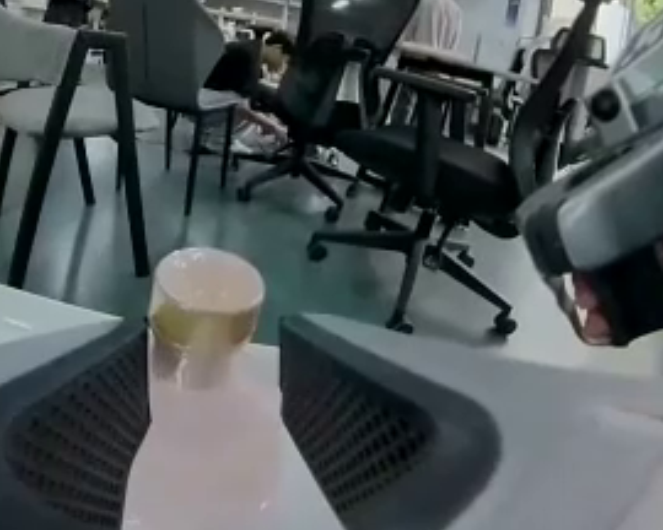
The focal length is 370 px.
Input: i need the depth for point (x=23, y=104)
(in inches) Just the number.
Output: 23.2
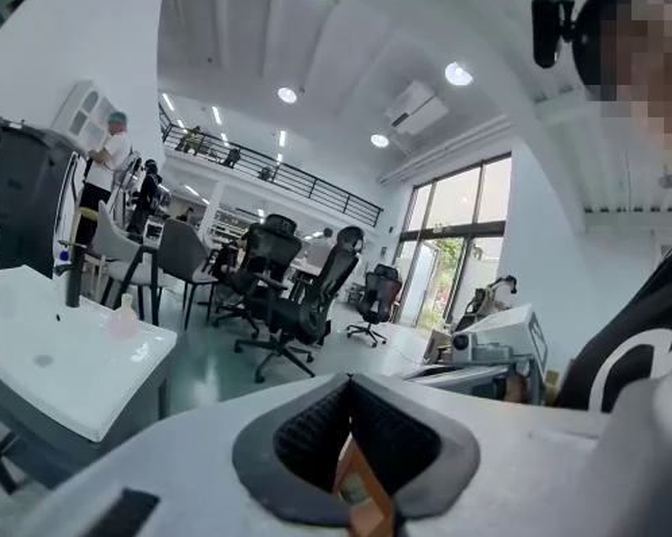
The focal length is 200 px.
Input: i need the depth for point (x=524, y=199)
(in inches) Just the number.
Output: 102.6
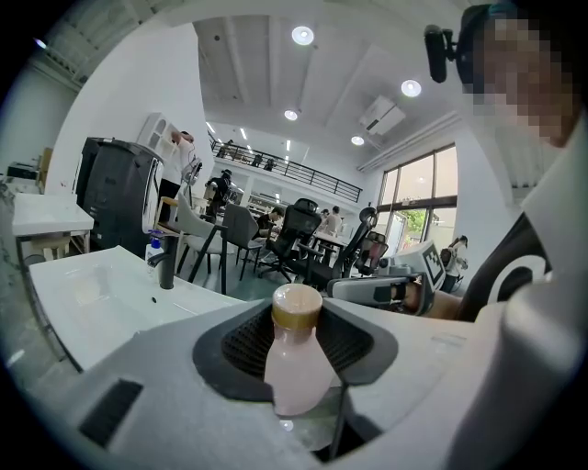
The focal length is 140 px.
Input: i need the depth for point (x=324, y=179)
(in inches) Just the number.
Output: 253.3
